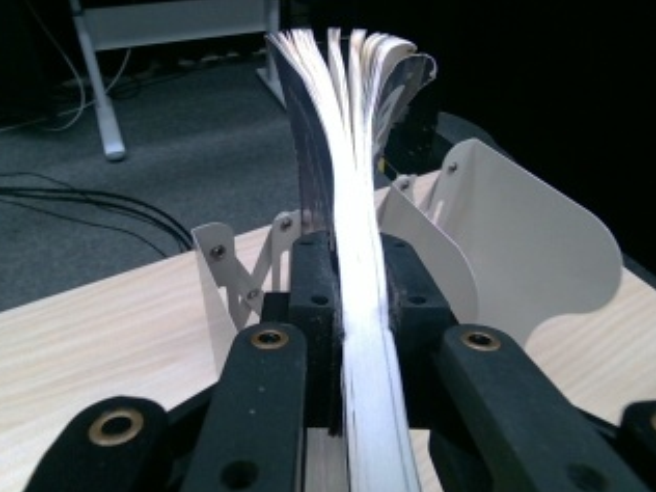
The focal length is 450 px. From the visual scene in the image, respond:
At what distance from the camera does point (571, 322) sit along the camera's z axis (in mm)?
434

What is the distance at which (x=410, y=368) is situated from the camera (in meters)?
0.083

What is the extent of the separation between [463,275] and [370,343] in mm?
215

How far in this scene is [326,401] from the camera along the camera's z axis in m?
0.083

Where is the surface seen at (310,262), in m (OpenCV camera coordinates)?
(-0.004, 0.004, 0.101)

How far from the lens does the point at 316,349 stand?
8.3 centimetres

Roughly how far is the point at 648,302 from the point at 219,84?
2.024 m

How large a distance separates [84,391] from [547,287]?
35.7 centimetres

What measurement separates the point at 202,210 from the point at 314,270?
1.425m

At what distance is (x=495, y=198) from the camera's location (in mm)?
333

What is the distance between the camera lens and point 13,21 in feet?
4.208

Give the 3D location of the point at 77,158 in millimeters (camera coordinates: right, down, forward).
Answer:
(-911, -318, 1597)

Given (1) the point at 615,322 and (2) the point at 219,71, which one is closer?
(1) the point at 615,322

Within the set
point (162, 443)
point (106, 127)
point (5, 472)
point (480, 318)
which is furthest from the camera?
point (106, 127)

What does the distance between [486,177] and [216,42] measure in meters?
2.335

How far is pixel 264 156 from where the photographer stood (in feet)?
5.590

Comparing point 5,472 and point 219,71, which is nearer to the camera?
point 5,472

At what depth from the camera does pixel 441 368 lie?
76mm

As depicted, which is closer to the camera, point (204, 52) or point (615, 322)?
point (615, 322)

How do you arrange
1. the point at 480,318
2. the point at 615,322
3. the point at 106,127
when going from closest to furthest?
the point at 480,318
the point at 615,322
the point at 106,127

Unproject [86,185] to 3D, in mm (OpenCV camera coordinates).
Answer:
(-824, -205, 1497)

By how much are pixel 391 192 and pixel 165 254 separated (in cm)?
111.7

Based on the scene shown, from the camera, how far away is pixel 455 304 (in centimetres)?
29.9
